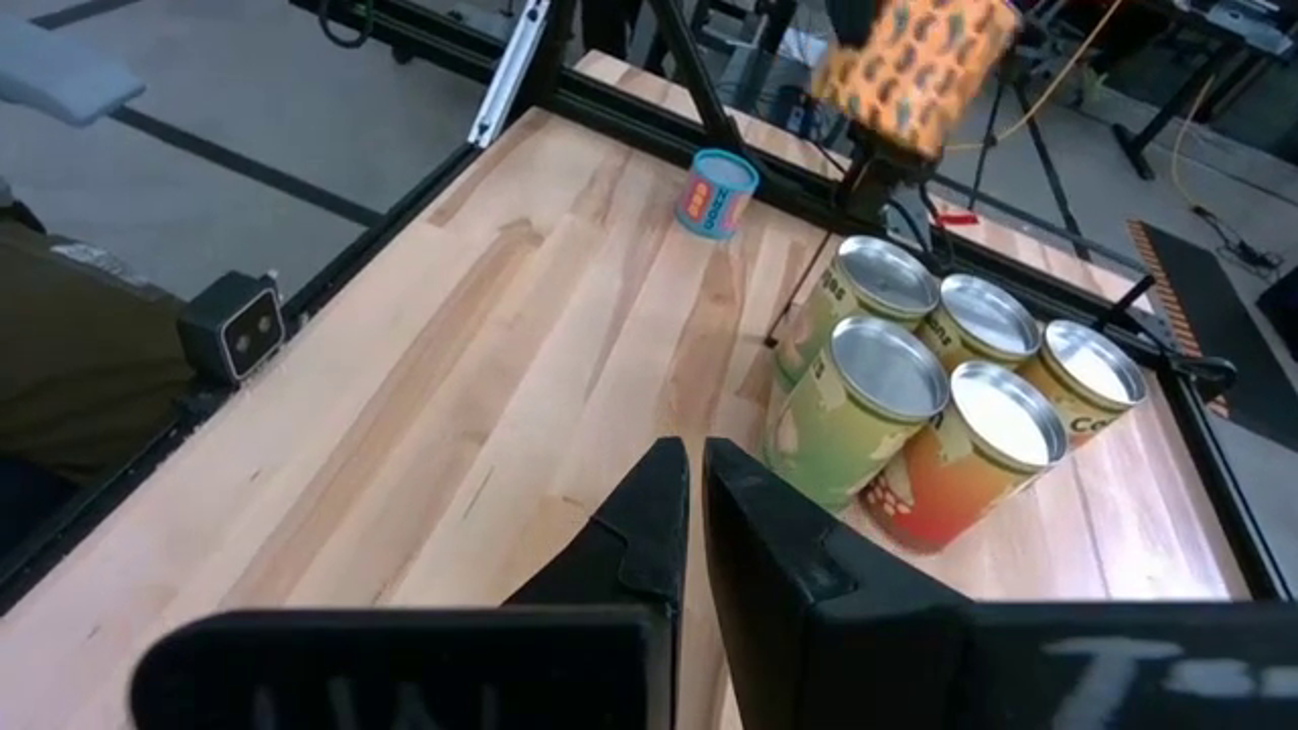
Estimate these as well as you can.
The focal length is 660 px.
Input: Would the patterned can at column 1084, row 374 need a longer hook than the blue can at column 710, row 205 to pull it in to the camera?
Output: no
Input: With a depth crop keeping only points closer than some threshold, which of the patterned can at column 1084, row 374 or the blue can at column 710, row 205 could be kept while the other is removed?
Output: the patterned can
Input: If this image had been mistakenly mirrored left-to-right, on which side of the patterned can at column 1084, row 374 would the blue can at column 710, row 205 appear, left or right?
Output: right
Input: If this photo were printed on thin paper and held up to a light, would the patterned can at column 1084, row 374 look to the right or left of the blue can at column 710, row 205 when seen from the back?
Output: left
